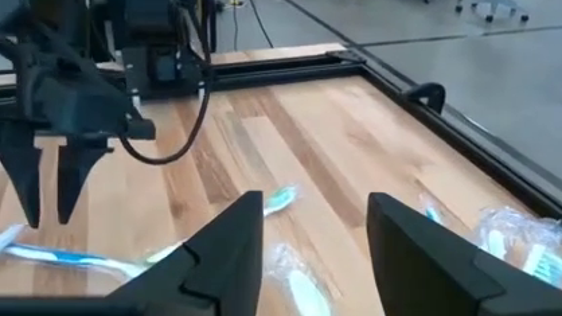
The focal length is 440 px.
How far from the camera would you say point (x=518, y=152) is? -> 2321 millimetres
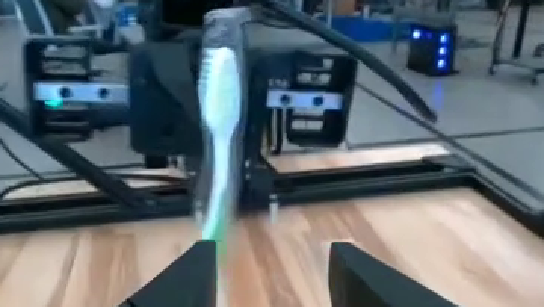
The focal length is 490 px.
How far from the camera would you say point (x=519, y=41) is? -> 5179 millimetres
